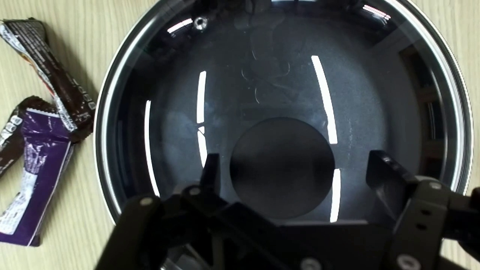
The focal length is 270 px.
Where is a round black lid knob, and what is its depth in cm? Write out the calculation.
Location: (282, 168)
Edge pixels: (282, 117), (282, 219)
Size in pixels = 219 - 117 = 102 px
True size ≈ 5.5 cm
Depth = focal length * true size / size in pixels = 270 * 5.5 / 102 = 14.6 cm
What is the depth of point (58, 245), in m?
0.295
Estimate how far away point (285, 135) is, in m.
0.148
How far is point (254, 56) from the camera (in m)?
0.256
